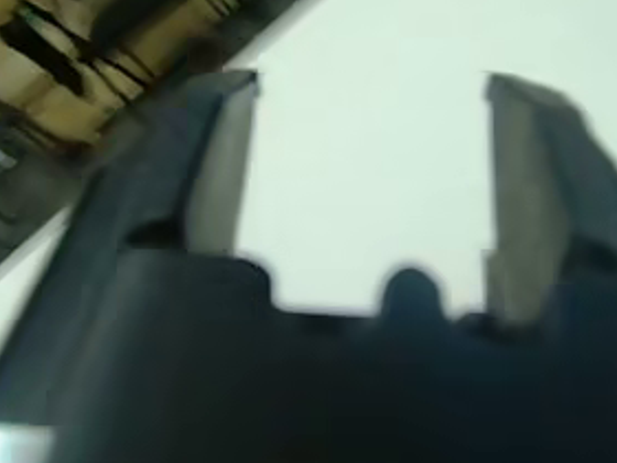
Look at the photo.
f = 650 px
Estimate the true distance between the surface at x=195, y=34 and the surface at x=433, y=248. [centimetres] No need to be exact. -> 201 cm
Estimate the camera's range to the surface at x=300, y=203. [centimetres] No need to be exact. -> Close to 41 cm.
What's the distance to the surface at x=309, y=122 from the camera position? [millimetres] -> About 456 mm from the camera.
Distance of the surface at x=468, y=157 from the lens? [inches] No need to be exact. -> The surface at x=468, y=157 sits about 14 in away.
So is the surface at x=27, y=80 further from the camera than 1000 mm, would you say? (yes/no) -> yes
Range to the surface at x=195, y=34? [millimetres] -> That's 2168 mm.
